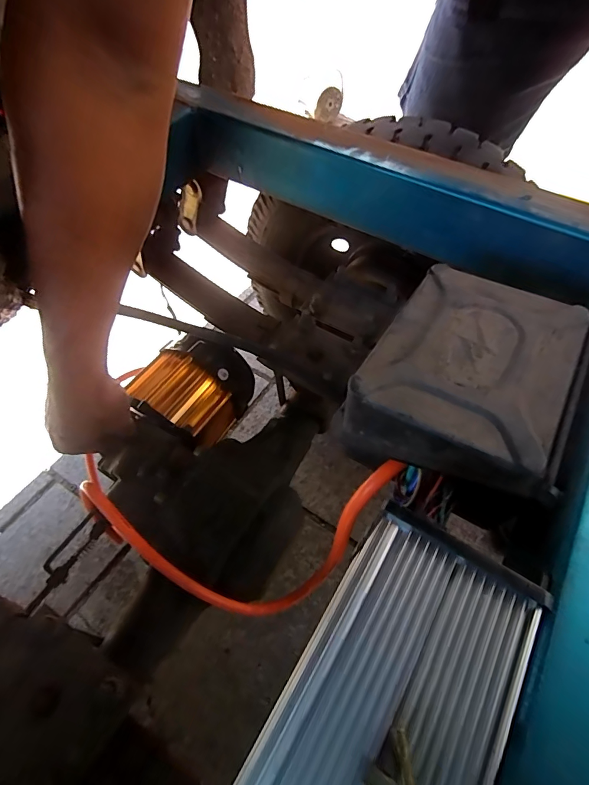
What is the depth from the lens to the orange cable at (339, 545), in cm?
34.7
